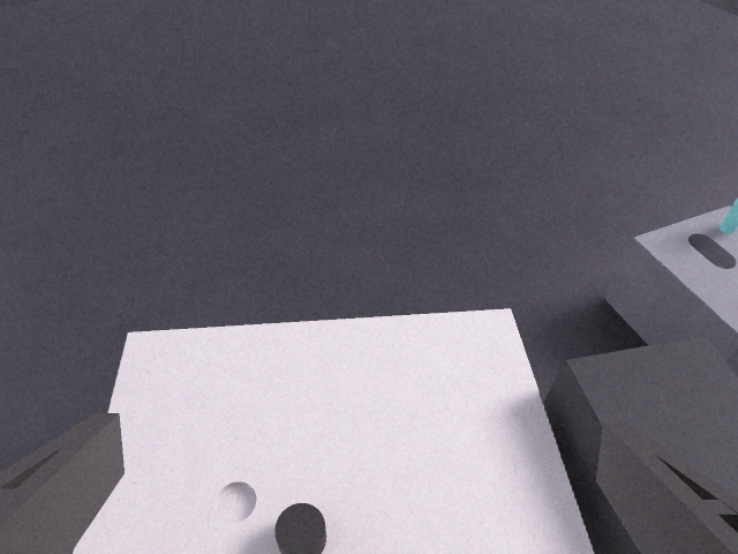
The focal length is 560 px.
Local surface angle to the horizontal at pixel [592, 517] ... 90 degrees
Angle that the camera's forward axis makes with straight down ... 43 degrees
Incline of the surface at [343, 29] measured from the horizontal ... 0 degrees
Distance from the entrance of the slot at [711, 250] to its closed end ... 0.3 in
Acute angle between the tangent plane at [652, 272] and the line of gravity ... 0 degrees
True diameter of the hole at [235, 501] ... 0.6 in
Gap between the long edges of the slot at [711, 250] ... 0.6 in
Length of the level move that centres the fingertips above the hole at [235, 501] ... 2.2 in
